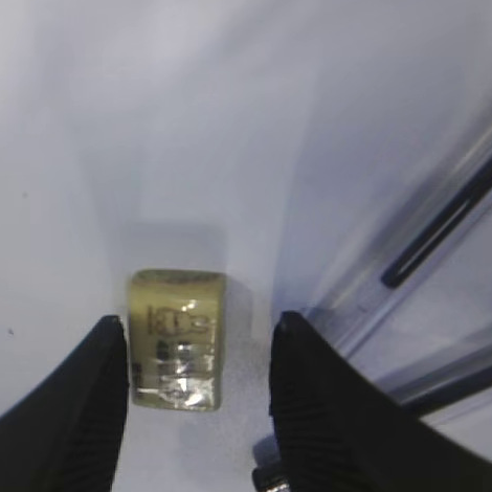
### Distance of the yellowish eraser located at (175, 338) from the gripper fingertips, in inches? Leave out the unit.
0.2

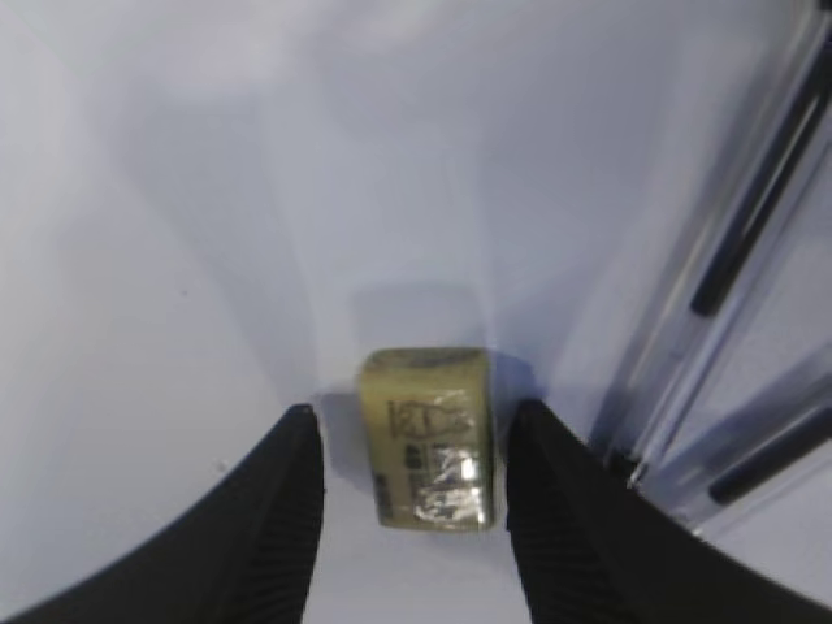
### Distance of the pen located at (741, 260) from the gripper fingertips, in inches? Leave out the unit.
2.5

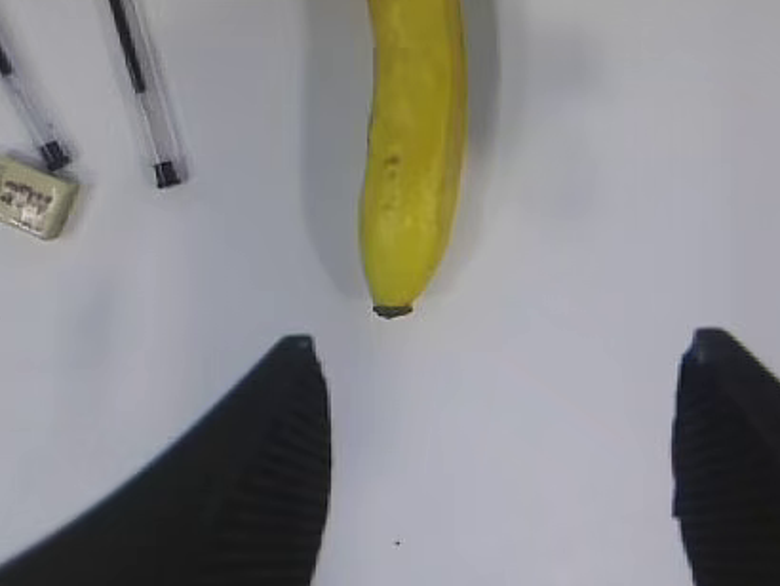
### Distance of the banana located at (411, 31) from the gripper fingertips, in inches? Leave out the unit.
8.4

